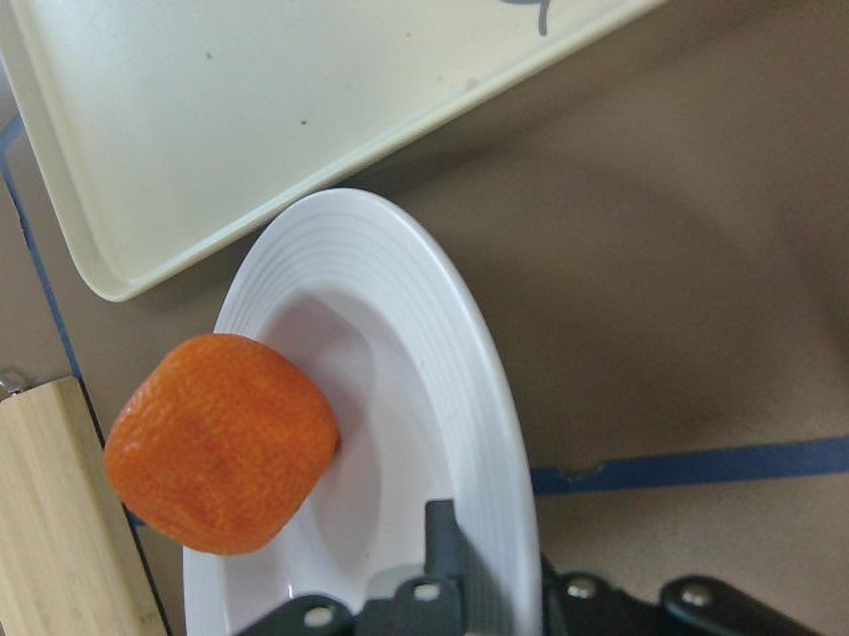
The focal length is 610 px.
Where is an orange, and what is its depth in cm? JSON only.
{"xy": [222, 443], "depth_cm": 19.9}
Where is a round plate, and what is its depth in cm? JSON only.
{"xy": [346, 288], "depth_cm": 18.4}
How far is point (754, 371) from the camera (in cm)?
16.3
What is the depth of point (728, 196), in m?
0.158
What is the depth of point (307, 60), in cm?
22.1
